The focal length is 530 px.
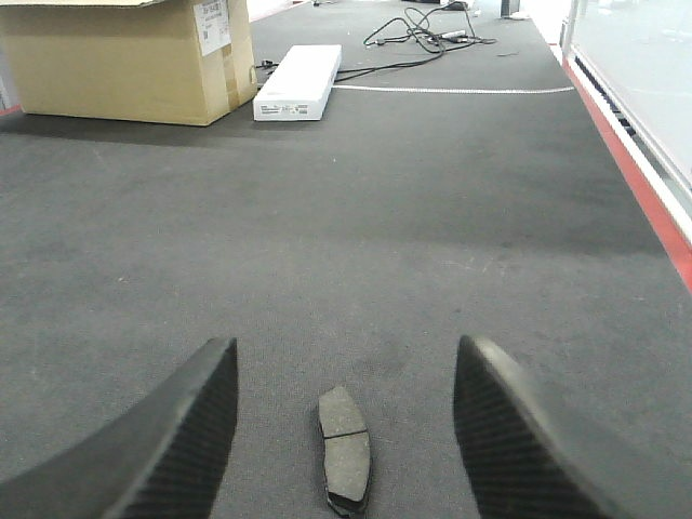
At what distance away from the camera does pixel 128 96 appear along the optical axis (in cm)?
109.7

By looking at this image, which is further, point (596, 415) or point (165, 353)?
point (165, 353)

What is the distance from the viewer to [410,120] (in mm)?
1086

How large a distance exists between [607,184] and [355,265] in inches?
16.81

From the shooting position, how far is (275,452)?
0.401 m

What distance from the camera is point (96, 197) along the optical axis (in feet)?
2.640

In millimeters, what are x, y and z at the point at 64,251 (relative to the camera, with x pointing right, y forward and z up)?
(-347, 667, -11)

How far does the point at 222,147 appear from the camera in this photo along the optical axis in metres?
0.980

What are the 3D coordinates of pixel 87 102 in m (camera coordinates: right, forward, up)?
(-0.541, 1.131, 0.296)

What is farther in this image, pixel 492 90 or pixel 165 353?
pixel 492 90

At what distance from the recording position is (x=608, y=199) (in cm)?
75.1

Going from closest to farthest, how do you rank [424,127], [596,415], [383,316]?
[596,415] < [383,316] < [424,127]

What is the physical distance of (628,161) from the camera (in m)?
0.868

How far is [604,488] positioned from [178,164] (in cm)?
91.8

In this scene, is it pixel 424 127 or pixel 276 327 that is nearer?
pixel 276 327

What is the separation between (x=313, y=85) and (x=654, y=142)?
0.669 m

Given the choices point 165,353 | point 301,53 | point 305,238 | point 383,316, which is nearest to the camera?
point 165,353

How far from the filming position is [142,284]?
59.7 cm

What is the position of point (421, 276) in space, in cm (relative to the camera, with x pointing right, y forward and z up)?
(8.5, 59.7, -3.8)

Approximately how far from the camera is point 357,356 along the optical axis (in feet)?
1.596

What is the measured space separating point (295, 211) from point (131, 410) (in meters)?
0.665

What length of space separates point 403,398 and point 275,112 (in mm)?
790

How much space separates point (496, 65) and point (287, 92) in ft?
2.173
